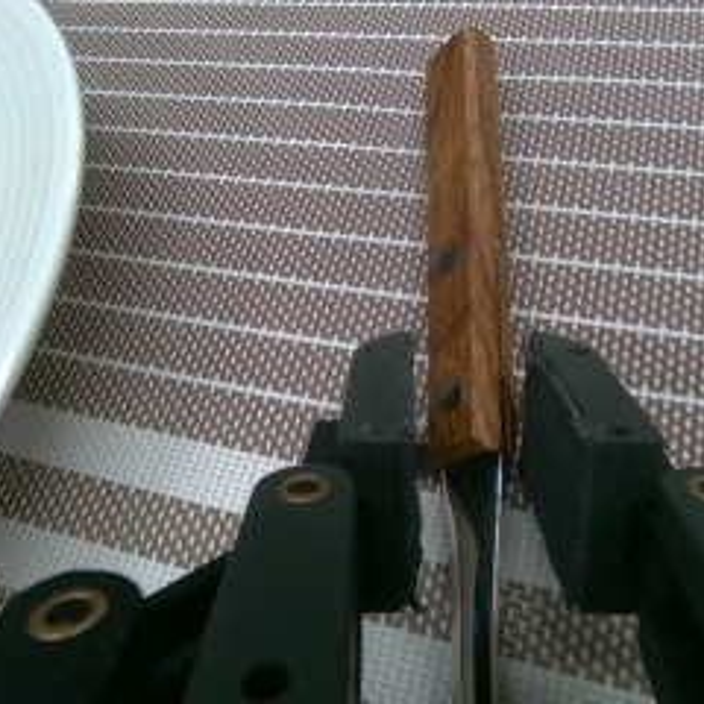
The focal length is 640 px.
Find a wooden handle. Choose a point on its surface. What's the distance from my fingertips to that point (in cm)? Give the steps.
Where the fingertips would meet: pixel (465, 388), depth ≈ 11.2 cm
Wooden handle: pixel (470, 330), depth ≈ 9.3 cm
Ahead = object depth − fingertip depth = 9.3 − 11.2 = -1.9 cm
Right of the fingertips ≈ -0.1 cm
Down from the fingertips ≈ -1.0 cm
Distance = √(ahead² + right² + down²) = √((-1.9)² + (-0.1)² + (-1.0)²) = 2.1 cm
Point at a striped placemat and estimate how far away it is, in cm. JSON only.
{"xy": [244, 265], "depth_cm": 14.0}
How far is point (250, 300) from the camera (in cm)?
13.5
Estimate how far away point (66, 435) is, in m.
0.128
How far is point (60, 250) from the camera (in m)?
0.103
